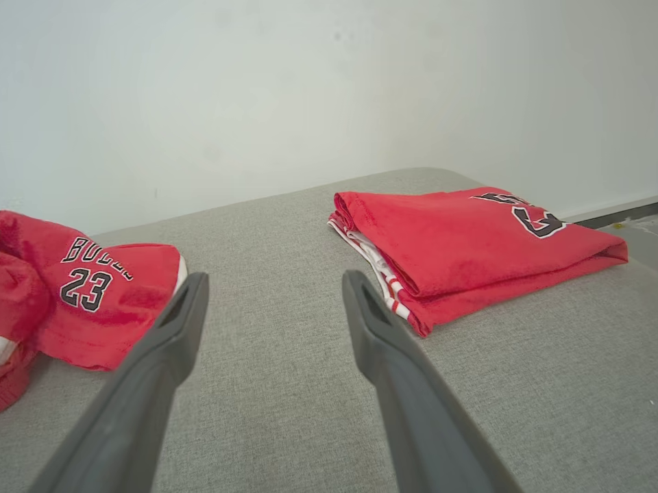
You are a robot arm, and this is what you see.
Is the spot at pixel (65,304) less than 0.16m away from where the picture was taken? nope
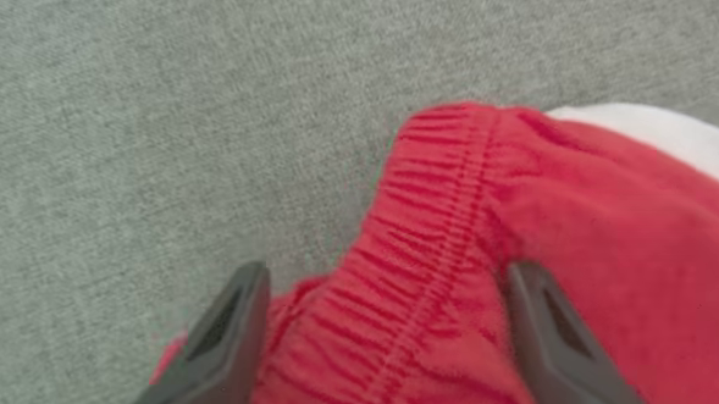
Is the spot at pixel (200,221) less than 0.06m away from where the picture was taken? nope
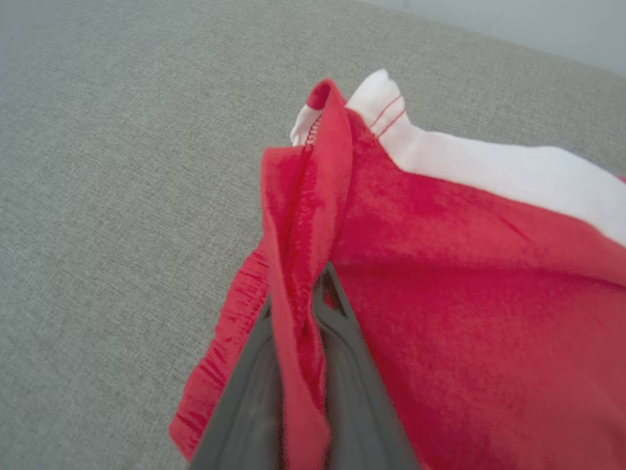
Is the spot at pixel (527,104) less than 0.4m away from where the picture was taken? yep
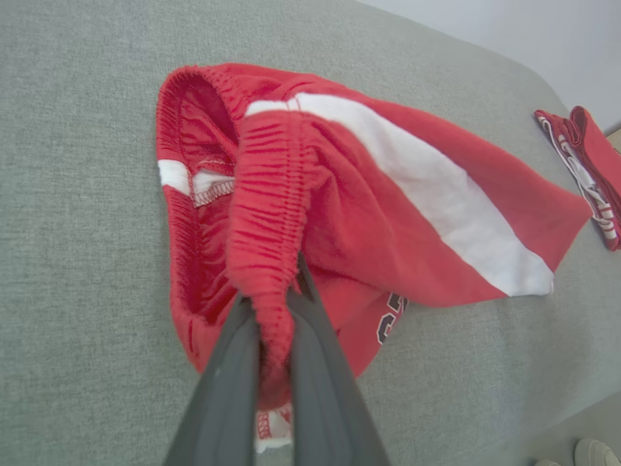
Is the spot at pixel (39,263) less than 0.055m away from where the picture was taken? nope
